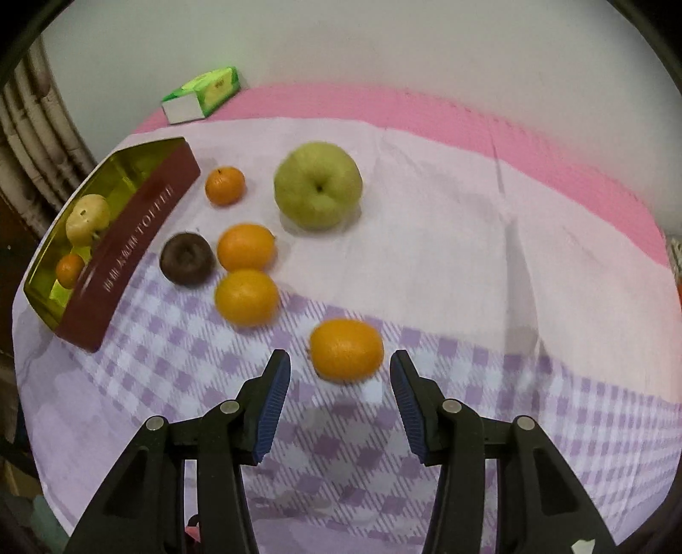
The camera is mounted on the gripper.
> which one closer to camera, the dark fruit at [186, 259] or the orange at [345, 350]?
Going with the orange.
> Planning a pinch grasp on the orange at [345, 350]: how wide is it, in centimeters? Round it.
Probably around 4 centimeters.
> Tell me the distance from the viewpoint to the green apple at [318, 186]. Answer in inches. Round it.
7 inches from the camera.
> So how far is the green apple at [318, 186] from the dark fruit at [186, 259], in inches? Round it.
roughly 4 inches
